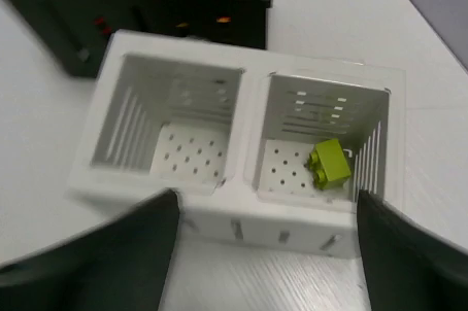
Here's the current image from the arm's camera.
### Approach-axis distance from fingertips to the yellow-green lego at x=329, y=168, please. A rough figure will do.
4in

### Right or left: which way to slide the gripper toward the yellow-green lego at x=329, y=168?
Right

